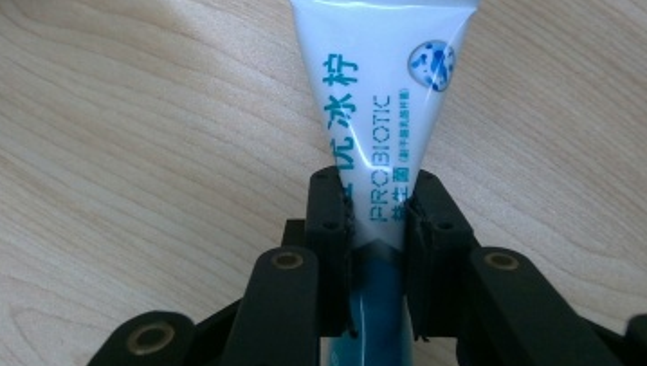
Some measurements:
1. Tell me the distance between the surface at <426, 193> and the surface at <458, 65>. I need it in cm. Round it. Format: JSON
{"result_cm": 7}
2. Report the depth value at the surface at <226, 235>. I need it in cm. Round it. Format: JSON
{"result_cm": 14}
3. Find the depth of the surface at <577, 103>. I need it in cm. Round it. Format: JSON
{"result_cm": 13}
